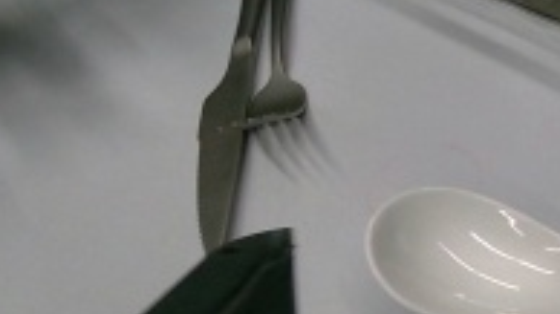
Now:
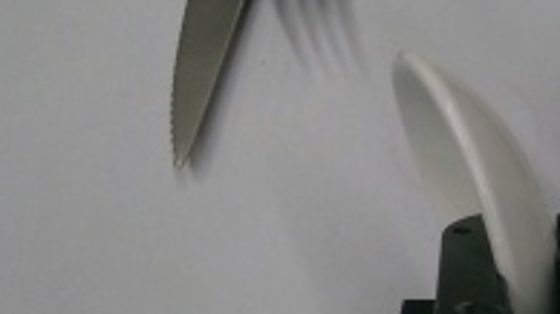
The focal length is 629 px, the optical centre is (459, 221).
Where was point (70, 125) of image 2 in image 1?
[126, 270]
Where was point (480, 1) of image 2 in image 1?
[411, 102]
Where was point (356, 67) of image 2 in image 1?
[332, 169]
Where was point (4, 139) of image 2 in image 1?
[77, 294]
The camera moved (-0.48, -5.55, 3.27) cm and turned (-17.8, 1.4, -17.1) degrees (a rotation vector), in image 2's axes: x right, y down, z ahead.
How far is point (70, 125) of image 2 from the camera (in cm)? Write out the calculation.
Same point in image 1: (126, 270)
Lens distortion: small
Corrected for the turn = (126, 270) rotated by (17.8, -1.4, 17.1) degrees = (119, -37)
Shift in y = -37 − 125 = -162 px
Pixels from centre = -37 − 221 = -258 px
Depth = (focal length × move down − pixels from centre × move ahead) ÷ shift = (629 × (-5.55) − (-258) × 3.27) ÷ (-162) = (-3490.95 − (-843.66)) ÷ (-162) = -2647.29 ÷ (-162) = 16.3 cm
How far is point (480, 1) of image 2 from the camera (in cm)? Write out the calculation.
Same point in image 1: (411, 102)
Lens distortion: small
Corrected for the turn = (411, 102) rotated by (17.8, -1.4, 17.1) degrees = (462, -131)
Shift in y = -131 − 1 = -132 px
Pixels from centre = -131 − 221 = -352 px
Depth = (focal length × move down − pixels from centre × move ahead) ÷ shift = (629 × (-5.55) − (-352) × 3.27) ÷ (-132) = (-3490.95 − (-1151.04)) ÷ (-132) = -2339.91 ÷ (-132) = 17.7 cm
